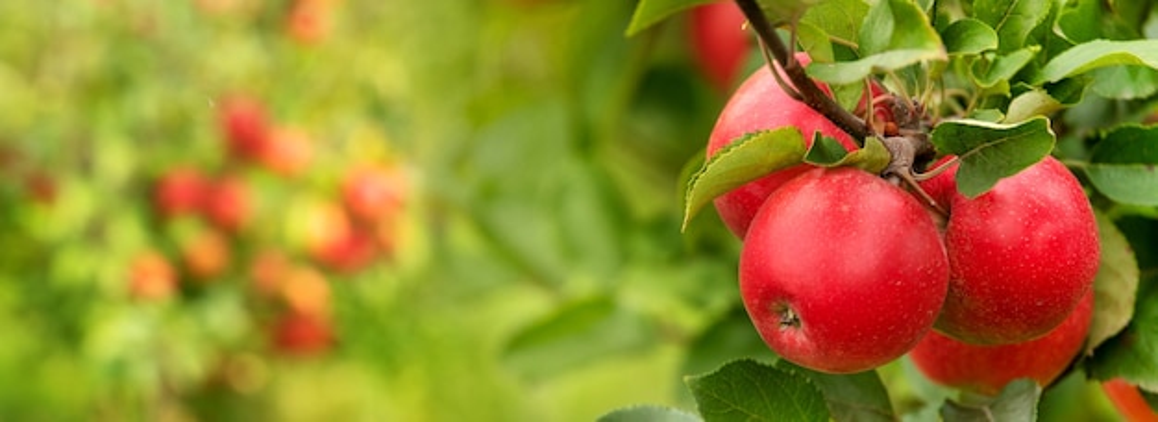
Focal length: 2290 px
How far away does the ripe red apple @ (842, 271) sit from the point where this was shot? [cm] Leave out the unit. 78.5
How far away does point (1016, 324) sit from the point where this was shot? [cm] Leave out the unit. 82.3
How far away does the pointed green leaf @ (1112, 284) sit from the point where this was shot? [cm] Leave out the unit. 92.1
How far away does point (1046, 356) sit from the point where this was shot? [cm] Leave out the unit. 92.0
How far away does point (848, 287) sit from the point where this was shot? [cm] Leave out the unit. 78.4
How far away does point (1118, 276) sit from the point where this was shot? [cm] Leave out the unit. 91.8
